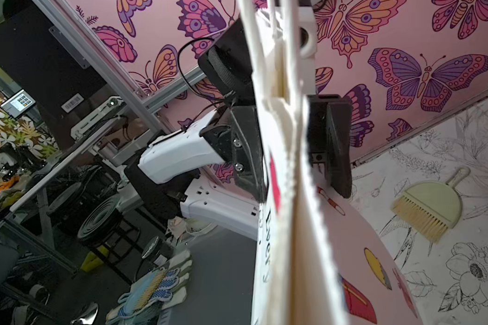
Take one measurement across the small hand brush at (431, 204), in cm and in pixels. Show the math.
Actual span ≈ 15.8 cm
Opposite edges: (412, 226), (466, 167)
Span in pixels = √((466 − 412)² + (226 − 167)²) = 80 px
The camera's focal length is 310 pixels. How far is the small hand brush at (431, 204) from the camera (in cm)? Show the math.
Distance = focal length × actual span / span in pixels = 310 × 15.8 / 80 = 61.2 cm
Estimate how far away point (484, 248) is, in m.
0.498
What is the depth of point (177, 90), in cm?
73.5
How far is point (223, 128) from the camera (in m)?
0.387
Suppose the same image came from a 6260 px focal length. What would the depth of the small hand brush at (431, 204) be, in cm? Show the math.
Distance = focal length × actual span / span in pixels = 6260 × 15.8 / 80 = 1236.3 cm
